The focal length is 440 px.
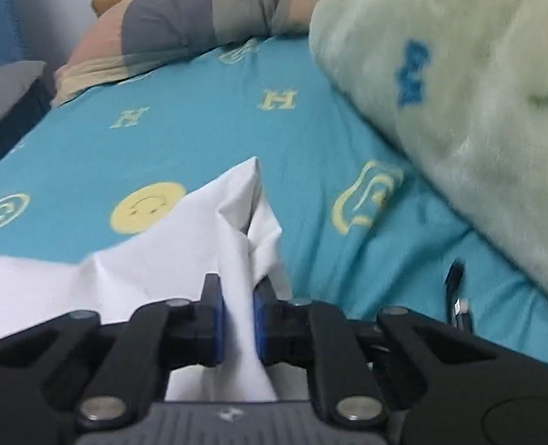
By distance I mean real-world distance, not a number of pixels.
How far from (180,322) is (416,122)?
0.258 m

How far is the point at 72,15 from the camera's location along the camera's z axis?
107.7 centimetres

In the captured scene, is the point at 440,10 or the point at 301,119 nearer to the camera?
the point at 440,10

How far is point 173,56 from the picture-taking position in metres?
0.662

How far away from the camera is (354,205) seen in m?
0.316

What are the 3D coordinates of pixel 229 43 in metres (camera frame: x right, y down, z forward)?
(-0.068, -0.285, 0.658)

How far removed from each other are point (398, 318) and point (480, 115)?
0.647 feet

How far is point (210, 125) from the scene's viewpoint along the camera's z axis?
0.461 meters

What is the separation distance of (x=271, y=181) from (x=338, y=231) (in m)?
0.085

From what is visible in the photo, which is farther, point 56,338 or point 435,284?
point 435,284

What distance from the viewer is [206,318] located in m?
0.102

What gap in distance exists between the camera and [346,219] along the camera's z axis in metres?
0.309

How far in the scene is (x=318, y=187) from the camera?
0.343 m

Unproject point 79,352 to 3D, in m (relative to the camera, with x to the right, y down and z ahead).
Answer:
(-0.036, 0.025, 0.074)

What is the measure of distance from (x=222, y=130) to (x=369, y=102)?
0.163m

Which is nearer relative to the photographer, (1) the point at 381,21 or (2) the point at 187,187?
(1) the point at 381,21

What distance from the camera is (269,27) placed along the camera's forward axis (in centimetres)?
64.6
